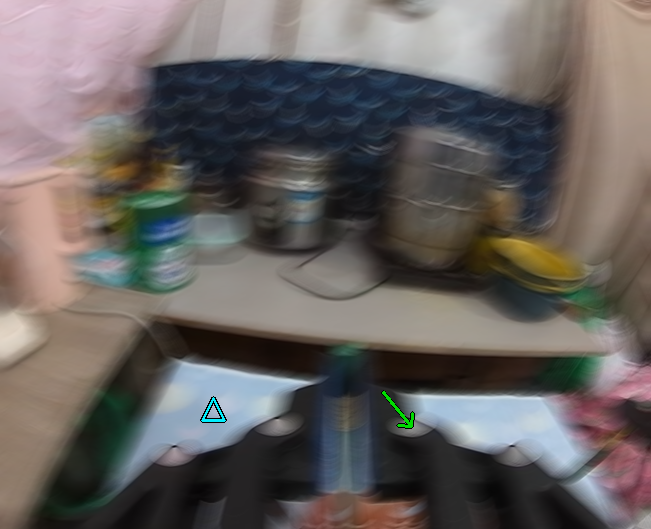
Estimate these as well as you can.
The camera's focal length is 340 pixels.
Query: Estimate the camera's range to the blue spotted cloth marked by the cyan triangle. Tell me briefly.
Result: 42.1 centimeters.
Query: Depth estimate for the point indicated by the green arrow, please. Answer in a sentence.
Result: The point indicated by the green arrow sits about 7.5 centimeters away.
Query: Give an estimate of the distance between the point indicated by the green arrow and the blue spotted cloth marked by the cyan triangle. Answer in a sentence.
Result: I get 41.9 centimeters.
